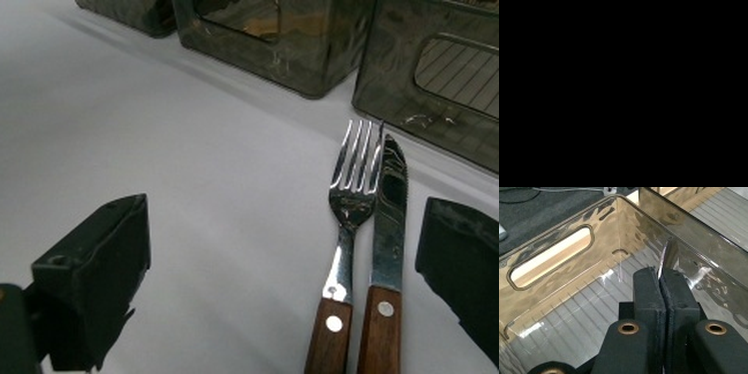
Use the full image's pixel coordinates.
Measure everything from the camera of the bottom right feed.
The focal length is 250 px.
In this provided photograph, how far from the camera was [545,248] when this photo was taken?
212 millimetres

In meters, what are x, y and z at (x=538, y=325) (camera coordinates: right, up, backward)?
(-0.079, -0.043, -0.239)

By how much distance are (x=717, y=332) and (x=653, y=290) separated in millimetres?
29

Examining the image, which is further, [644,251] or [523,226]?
[523,226]

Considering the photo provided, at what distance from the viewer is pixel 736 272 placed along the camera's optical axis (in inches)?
7.73

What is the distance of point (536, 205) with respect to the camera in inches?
52.28

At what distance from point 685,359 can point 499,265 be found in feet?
0.536

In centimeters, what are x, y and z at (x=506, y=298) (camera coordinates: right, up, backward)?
(-10.0, -1.5, -21.9)

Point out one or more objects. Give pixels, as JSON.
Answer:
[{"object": "thin blade", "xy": [665, 258]}]

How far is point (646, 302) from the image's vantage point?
0.085 m

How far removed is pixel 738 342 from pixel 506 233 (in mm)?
1325

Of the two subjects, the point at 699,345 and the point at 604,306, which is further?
the point at 604,306

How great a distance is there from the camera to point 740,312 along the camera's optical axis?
0.190 metres

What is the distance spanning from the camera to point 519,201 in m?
1.347

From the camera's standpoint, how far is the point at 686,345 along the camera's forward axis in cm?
8.2

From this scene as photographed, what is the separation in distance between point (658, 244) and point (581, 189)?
1.274 m

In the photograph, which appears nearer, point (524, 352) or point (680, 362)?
point (680, 362)

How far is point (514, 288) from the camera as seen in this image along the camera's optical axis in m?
0.218
